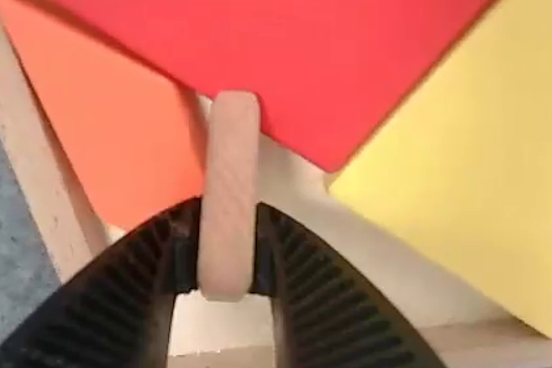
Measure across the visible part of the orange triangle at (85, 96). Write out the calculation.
Physical span ≈ 2.3 cm
Opposite edges: (46, 116), (147, 66)
Span in the image = √((147 - 46)² + (116 - 66)²) = 113 px
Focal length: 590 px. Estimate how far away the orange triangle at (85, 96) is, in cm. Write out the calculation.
Distance = focal length × physical span / span in the image = 590 × 2.3 / 113 = 12.0 cm
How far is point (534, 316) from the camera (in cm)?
14.0
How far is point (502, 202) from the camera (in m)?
0.125
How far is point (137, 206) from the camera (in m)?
0.127
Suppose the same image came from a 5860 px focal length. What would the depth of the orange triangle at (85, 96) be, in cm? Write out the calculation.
Distance = focal length × physical span / span in the image = 5860 × 2.3 / 113 = 119.3 cm
